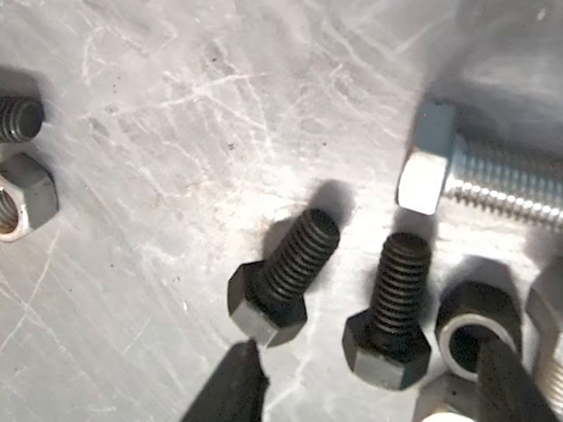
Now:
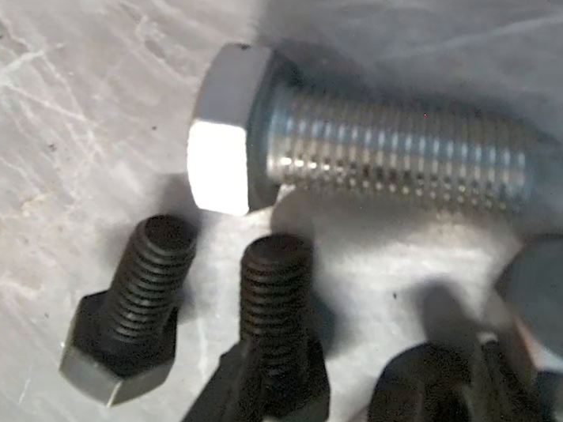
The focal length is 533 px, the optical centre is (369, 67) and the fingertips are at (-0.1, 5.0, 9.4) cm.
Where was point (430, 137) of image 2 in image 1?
[556, 181]
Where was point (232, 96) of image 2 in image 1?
[436, 136]
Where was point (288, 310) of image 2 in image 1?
[415, 288]
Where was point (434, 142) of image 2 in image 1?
[558, 184]
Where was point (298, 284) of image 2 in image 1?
[423, 270]
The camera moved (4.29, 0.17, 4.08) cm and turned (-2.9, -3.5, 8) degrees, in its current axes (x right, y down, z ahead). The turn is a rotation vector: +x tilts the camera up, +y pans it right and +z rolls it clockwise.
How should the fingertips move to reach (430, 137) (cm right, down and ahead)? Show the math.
Match in image 1: (556, 181)
Lens distortion: small
Without the rotation = (556, 181) rotated by (2.9, 3.5, -8) degrees = (604, 126)
Shift in x = 604 - 430 = 174 px
Pixels from centre = 604 - 369 = 235 px
Depth = (focal length * move right - pixels from centre * move ahead) / shift = (533 * 4.29 - 235 * 4.08) / 174 = (2286.57 - 958.8) / 174 = 1327.77 / 174 = 7.6 cm
Right of the camera = (x - centre x) * depth / focal length = (430 - 369) * 7.6 / 533 = 0.9 cm
Down from the camera = (y - centre y) * depth / focal length = (137 - 67) * 7.6 / 533 = 1.0 cm
Offset = (right, down, depth) - fingertips = (0.9, 1.0, 7.6) - (-0.1, 5.0, 9.4) = (1.0, -4.0, -1.8) cm
Would closing now pinch that exact spot? no
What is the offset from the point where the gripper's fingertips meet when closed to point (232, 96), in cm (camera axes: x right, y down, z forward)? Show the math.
Match in image 1: (436, 136)
Lens distortion: small
Without the rotation = (436, 136) rotated by (2.9, 3.5, -8) degrees = (476, 97)
Shift in x = 476 - 232 = 244 px
Pixels from centre = 476 - 369 = 107 px
Depth = (focal length * move right - pixels from centre * move ahead) / shift = (533 * 4.29 - 107 * 4.08) / 244 = (2286.57 - 436.56) / 244 = 1850.01 / 244 = 7.6 cm
Right of the camera = (x - centre x) * depth / focal length = (232 - 369) * 7.6 / 533 = -2.0 cm
Down from the camera = (y - centre y) * depth / focal length = (96 - 67) * 7.6 / 533 = 0.4 cm
Offset = (right, down, depth) - fingertips = (-2.0, 0.4, 7.6) - (-0.1, 5.0, 9.4) = (-1.9, -4.6, -1.8) cm
Would closing now pinch that exact spot? no
